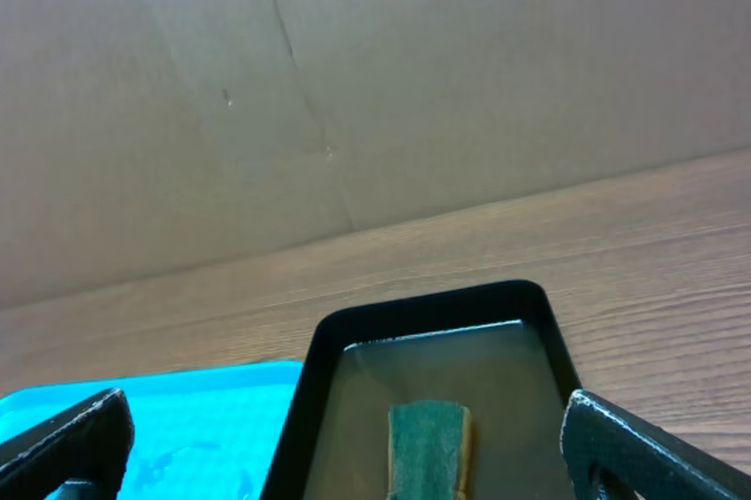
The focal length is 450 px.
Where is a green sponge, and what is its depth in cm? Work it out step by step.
Pixel: (430, 424)
Endpoints: (388, 450), (469, 450)
Apparent size = 469 - 388 = 81 px
Actual size ~ 4.7 cm
Distance from the camera = focal length * actual size / apparent size = 450 * 4.7 / 81 = 26.1 cm
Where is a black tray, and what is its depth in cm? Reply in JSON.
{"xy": [511, 300], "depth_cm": 36.3}
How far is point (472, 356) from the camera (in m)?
0.354
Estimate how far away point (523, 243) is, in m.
0.483
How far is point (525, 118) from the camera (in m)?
0.548
